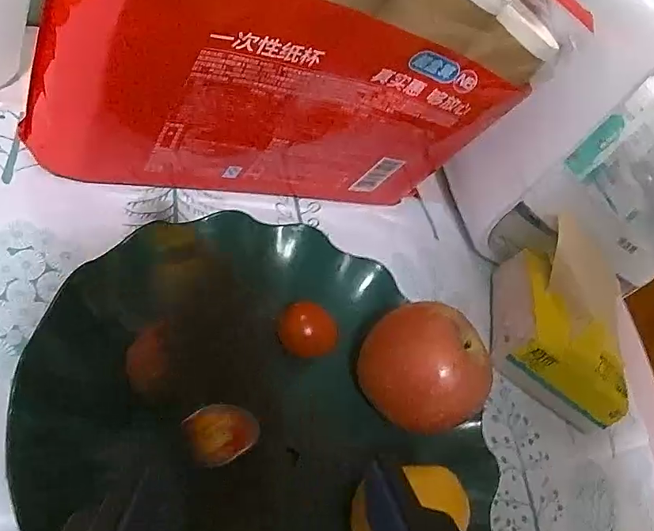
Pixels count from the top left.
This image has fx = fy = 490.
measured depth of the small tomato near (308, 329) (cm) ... 23.5
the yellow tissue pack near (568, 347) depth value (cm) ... 31.5
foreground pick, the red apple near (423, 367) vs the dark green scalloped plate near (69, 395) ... dark green scalloped plate
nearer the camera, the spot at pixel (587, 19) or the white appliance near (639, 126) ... spot at pixel (587, 19)
